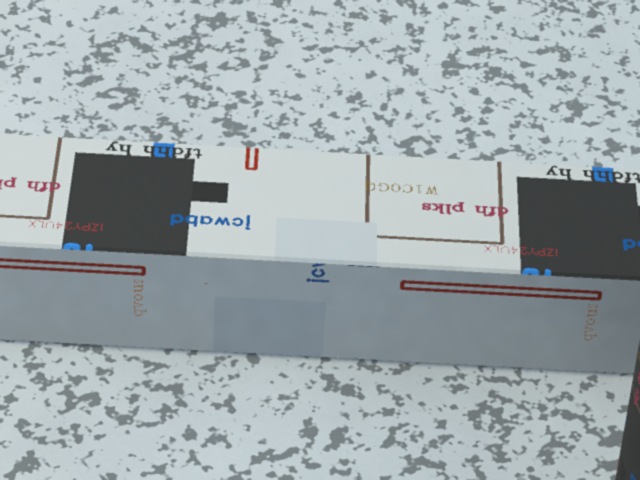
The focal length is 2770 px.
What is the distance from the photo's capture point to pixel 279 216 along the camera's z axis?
0.722 meters

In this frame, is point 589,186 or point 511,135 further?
point 511,135

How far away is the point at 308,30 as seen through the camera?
33.11 inches

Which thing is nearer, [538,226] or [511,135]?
[538,226]

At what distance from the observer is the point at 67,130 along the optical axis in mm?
799

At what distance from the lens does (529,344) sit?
2.387 feet

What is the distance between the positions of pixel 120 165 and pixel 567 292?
123 mm

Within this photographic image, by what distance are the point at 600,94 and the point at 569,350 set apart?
0.399ft

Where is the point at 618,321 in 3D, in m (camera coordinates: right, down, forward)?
(0.078, 0.021, 0.721)

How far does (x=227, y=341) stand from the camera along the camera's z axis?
0.730m

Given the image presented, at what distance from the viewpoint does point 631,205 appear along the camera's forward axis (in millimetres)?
733

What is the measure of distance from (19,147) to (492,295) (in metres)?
0.132

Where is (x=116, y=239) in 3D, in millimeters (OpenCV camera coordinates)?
(-52, 0, 712)

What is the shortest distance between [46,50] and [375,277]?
16.3cm

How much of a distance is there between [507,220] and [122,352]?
107 millimetres

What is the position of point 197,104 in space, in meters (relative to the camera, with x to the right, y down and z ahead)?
(-0.036, -0.040, 0.811)

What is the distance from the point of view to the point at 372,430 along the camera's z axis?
714 mm

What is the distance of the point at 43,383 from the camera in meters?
0.721

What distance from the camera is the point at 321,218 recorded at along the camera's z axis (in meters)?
0.723
